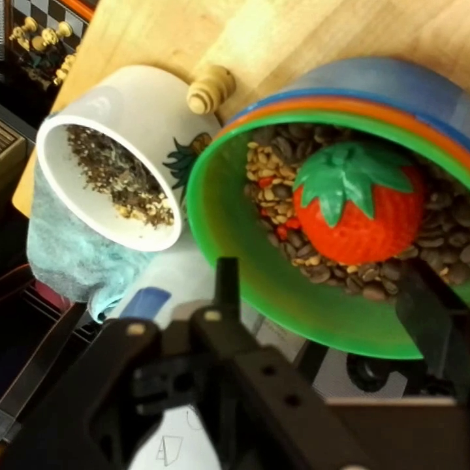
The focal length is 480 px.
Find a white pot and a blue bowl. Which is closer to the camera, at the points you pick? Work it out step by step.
White pot: at (134, 108), depth ≈ 20.9 cm
Blue bowl: at (387, 80), depth ≈ 15.0 cm
Comparison: 15.0 < 20.9
Answer: blue bowl
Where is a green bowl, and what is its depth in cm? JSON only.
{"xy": [346, 322], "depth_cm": 21.6}
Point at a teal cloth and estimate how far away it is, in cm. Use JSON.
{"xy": [88, 268], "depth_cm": 38.1}
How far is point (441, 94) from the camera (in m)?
0.153
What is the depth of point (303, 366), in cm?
23.5
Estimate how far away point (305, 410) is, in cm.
8.2
